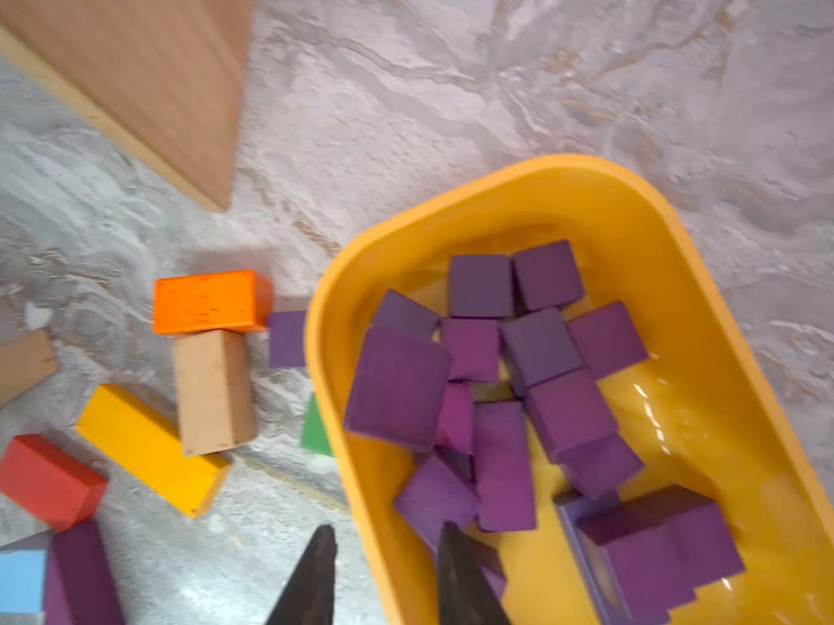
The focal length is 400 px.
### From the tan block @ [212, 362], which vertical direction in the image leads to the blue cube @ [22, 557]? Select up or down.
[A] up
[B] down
B

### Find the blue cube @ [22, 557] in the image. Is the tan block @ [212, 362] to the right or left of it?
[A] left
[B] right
B

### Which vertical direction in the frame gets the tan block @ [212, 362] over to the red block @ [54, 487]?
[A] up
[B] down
B

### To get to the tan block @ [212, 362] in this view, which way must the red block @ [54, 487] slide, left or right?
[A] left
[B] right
B

